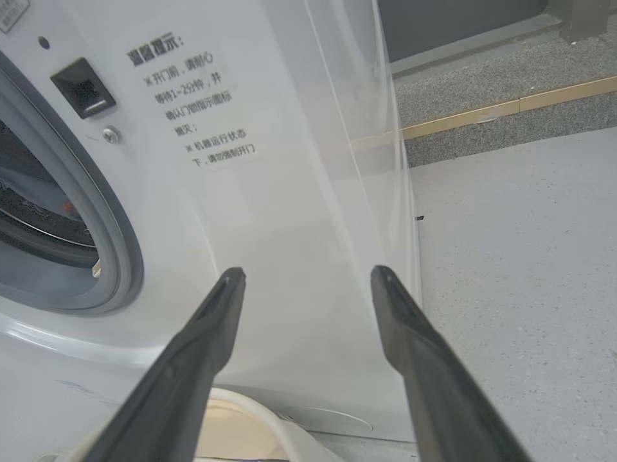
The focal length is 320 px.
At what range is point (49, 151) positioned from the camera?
17.9 centimetres

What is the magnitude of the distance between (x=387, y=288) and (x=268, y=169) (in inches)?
2.93

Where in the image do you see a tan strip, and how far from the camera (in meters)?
(541,98), 0.722 meters

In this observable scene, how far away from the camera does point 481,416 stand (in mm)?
58

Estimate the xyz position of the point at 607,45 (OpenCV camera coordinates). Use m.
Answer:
(0.734, -0.460, 0.773)

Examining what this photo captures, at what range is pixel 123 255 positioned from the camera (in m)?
0.24

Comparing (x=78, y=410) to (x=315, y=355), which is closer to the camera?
(x=315, y=355)

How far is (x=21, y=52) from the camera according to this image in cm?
14.6

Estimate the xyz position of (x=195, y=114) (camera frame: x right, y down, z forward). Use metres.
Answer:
(-0.045, -0.046, 0.128)

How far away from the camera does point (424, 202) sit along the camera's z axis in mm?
768

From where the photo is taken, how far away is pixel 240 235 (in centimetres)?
17.0

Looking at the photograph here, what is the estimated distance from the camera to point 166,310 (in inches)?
11.48

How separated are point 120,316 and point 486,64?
3.566ft

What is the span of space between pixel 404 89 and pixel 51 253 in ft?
3.21

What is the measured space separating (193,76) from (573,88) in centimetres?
88.7

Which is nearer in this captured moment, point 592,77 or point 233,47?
point 233,47

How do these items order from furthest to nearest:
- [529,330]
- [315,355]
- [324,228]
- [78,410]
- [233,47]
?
[78,410] → [529,330] → [315,355] → [324,228] → [233,47]

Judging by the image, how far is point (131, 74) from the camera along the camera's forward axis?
0.12m
